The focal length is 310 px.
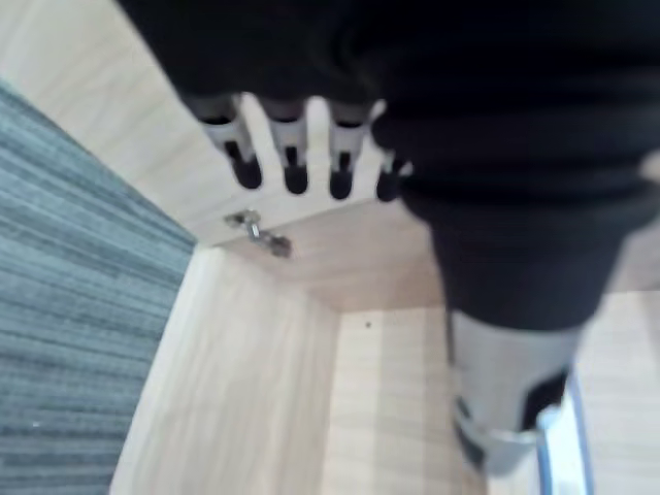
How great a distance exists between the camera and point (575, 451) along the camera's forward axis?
262 millimetres

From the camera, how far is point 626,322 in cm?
43.4

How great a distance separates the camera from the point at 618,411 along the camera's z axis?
15.83 inches

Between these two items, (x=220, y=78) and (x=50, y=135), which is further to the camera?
(x=50, y=135)

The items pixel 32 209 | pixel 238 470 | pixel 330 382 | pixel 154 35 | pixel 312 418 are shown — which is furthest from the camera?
pixel 330 382

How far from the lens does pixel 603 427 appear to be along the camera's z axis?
40.4cm

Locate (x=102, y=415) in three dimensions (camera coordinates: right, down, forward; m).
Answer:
(-0.299, 0.204, 0.395)

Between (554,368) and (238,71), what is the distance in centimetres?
9.6

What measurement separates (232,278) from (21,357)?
25.2cm

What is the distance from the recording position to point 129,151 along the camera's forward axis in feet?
1.174

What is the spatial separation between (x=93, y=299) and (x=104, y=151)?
0.619 feet

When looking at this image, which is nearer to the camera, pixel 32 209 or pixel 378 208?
pixel 378 208

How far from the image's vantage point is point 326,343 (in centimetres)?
66.3

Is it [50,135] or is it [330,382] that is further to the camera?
[330,382]

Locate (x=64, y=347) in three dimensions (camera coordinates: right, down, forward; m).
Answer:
(-0.329, 0.112, 0.375)

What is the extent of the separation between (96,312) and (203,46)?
464 mm

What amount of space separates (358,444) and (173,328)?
39.1 cm

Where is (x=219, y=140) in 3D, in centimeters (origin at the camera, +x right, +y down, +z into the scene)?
(-4.6, -4.4, 12.1)

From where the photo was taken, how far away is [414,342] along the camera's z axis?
23.90 inches

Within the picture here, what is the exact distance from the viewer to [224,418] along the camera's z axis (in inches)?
17.84

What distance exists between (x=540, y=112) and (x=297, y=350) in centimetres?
59.2

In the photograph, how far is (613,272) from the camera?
0.059m

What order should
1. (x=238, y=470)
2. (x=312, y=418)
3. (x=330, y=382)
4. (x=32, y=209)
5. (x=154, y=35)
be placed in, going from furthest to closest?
(x=330, y=382)
(x=312, y=418)
(x=238, y=470)
(x=32, y=209)
(x=154, y=35)
